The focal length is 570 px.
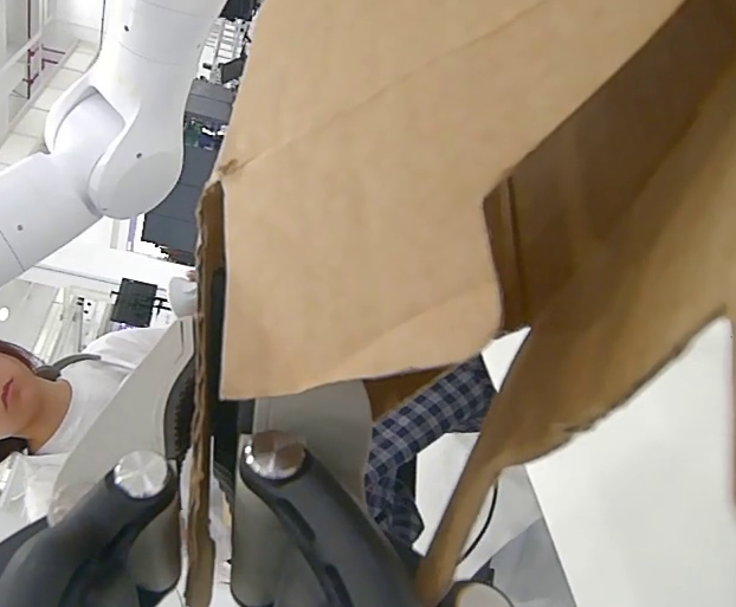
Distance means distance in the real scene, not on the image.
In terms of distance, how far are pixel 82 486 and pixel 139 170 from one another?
1.450 feet

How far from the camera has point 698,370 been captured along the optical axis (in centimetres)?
30.3

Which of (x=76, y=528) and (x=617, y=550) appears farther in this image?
(x=617, y=550)

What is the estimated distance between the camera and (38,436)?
76.6cm

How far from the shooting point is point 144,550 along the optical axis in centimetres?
7.6

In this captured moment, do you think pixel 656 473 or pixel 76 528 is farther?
pixel 656 473

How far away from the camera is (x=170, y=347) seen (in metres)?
0.107

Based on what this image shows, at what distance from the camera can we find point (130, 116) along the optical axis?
44.1cm

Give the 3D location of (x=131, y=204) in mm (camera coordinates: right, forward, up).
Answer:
(-214, 482, 90)

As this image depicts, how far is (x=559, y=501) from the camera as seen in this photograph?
0.374 metres

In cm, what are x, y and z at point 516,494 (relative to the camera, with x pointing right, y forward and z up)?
(19.0, 80.0, -25.4)

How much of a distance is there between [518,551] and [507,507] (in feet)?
0.194

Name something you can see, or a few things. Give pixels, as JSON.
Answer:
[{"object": "carton", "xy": [556, 68]}]

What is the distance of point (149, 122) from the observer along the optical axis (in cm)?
44.7

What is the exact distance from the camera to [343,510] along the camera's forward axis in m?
0.078

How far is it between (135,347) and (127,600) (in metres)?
0.907

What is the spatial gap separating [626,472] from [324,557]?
0.988 feet
